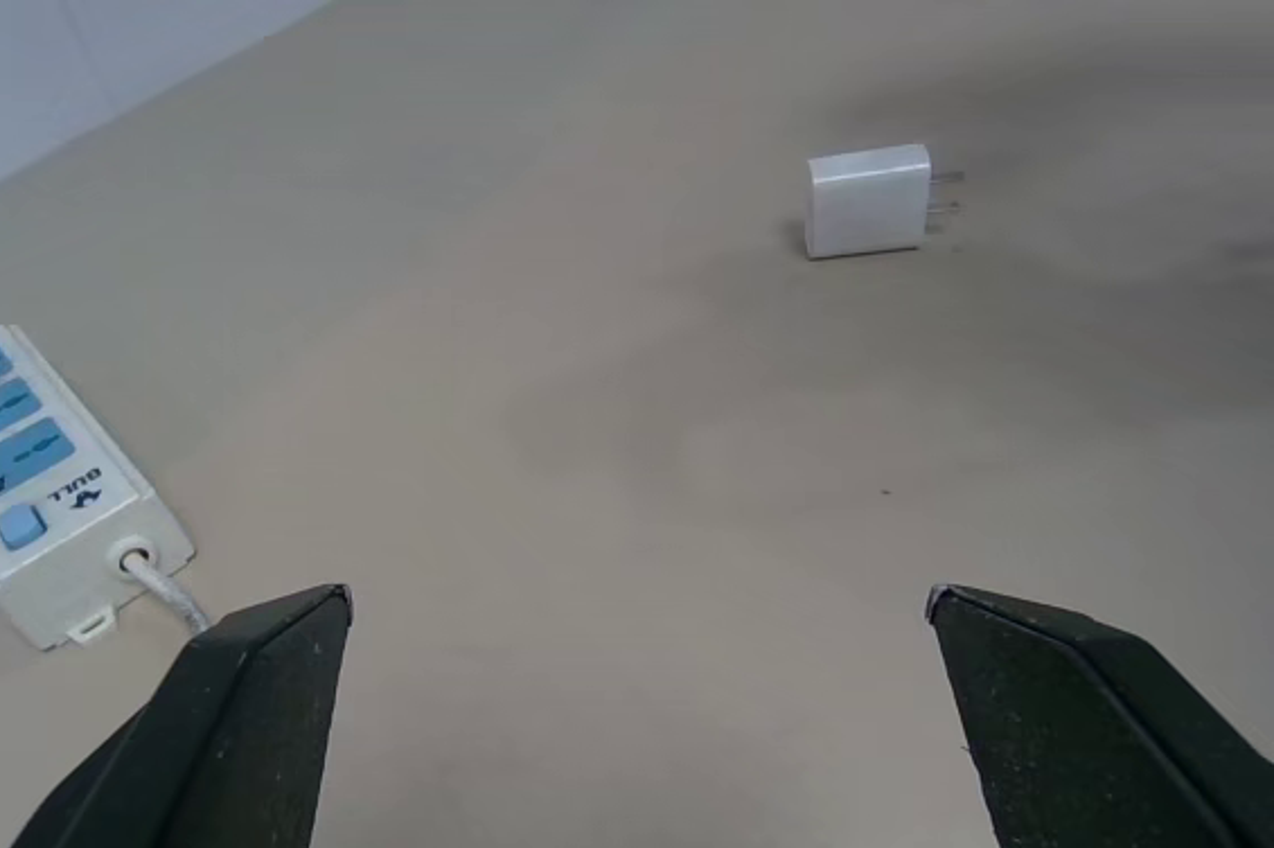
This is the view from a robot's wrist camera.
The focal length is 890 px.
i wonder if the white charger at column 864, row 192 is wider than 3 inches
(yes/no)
No.
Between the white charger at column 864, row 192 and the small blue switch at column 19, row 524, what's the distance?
~12.3 inches.
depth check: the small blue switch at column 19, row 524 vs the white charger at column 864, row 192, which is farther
The white charger.
